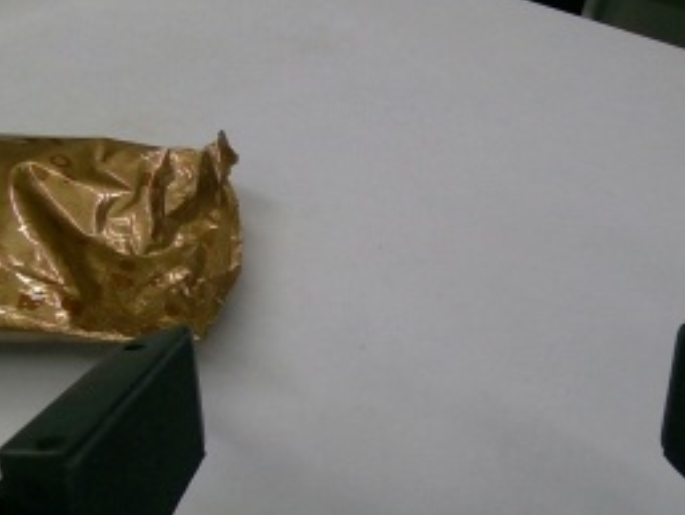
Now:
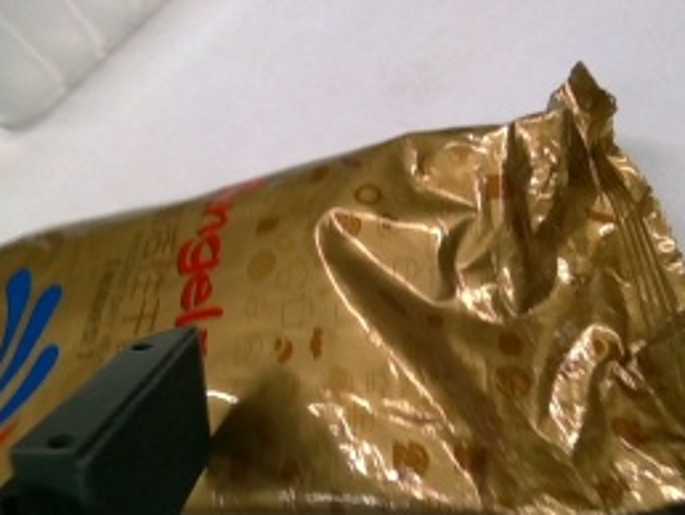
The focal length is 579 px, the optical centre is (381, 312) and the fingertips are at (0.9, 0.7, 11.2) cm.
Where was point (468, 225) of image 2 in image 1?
[122, 197]
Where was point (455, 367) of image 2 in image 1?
[84, 266]
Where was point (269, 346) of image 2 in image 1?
out of view
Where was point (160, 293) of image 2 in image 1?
out of view
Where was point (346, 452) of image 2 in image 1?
out of view
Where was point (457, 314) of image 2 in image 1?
[99, 243]
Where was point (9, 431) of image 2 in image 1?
out of view
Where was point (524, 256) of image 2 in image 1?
[154, 224]
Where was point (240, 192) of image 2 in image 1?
out of view
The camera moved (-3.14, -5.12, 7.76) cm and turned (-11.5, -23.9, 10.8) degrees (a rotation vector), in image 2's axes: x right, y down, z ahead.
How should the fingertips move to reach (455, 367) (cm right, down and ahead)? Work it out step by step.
Same point in image 1: (84, 266)
Lens distortion: small
Corrected for the turn = (84, 266) rotated by (11.5, 23.9, -10.8) degrees = (330, 188)
Shift in y = 188 - 367 = -179 px
Pixels from centre = 188 - 312 = -124 px
Depth = (focal length * move down - pixels from centre * move ahead) / shift = (579 * (-5.12) - (-124) * 7.76) / (-179) = (-2964.48 - (-962.24)) / (-179) = -2002.24 / (-179) = 11.2 cm
Right of the camera = (x - centre x) * depth / focal length = (455 - 381) * 11.2 / 579 = 1.4 cm
Down from the camera = (y - centre y) * depth / focal length = (367 - 312) * 11.2 / 579 = 1.1 cm
Offset = (right, down, depth) - fingertips = (1.4, 1.1, 11.2) - (0.9, 0.7, 11.2) = (0.5, 0.4, 0.0) cm
Would the fingertips close on that exact spot? yes
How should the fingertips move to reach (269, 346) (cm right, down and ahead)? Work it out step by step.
Same point in image 1: out of view, so can't triangulate
Depth ≈ 11.1 cm
Right of the camera = (x - centre x) * depth / focal length = (269 - 381) * 11.1 / 579 = -2.1 cm
Down from the camera = (y - centre y) * depth / focal length = (346 - 312) * 11.1 / 579 = 0.7 cm
Offset = (right, down, depth) - fingertips = (-2.1, 0.7, 11.1) - (0.9, 0.7, 11.2) = (-3.0, 0.0, -0.1) cm
Would the fingertips close on that exact spot? maybe
